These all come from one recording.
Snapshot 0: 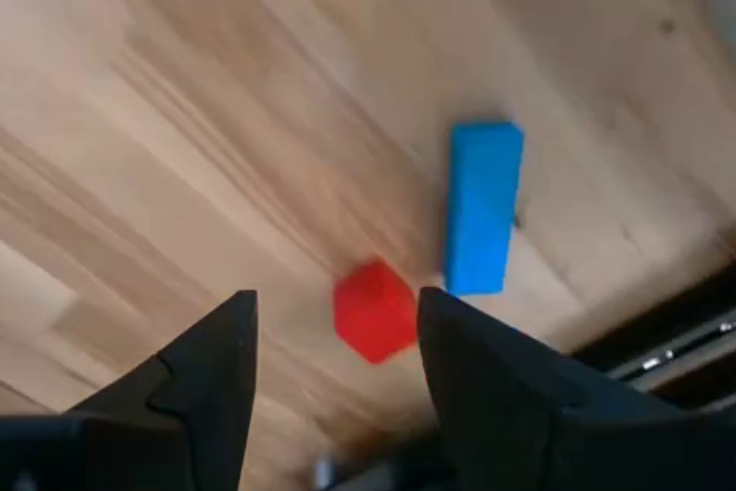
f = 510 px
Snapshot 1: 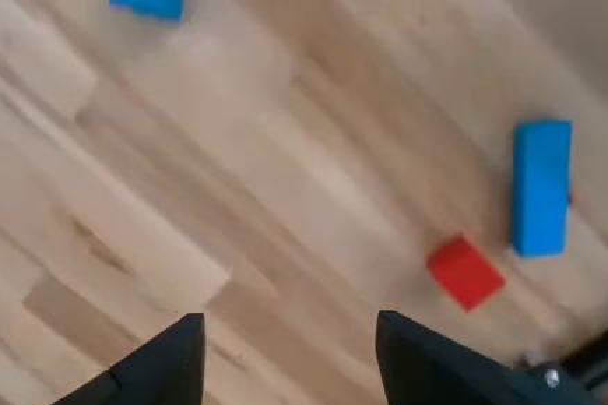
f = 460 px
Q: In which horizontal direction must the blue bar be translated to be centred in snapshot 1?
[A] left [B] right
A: A
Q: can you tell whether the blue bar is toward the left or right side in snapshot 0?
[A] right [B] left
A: A
